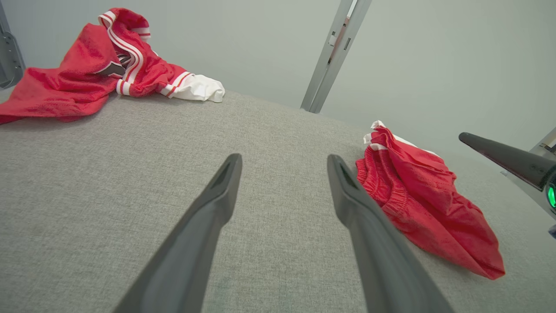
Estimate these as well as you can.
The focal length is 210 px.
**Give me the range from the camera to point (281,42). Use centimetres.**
64.2 cm

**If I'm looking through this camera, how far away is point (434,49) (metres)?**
0.653 m

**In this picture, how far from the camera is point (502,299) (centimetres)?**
21.8 cm

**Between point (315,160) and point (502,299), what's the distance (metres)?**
0.264 m

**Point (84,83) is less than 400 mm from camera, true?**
Yes

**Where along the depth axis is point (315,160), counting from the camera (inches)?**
12.0 in

